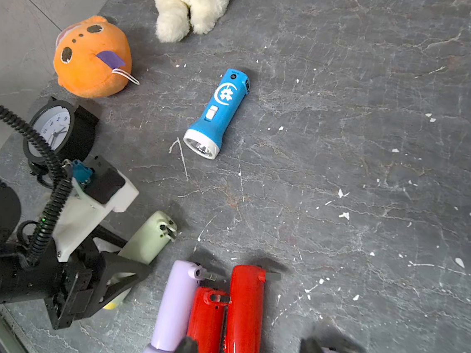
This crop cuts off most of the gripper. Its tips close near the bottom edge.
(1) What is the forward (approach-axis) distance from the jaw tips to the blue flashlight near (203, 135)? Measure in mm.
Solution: ~273 mm.
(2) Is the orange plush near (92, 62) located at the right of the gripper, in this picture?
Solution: No.
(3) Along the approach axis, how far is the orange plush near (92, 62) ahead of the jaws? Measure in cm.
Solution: ~36.6 cm.
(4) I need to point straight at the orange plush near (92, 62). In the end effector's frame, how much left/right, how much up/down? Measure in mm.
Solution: Left by 228 mm, up by 62 mm.
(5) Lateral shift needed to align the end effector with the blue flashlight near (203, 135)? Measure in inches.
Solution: Left by 2.4 in.
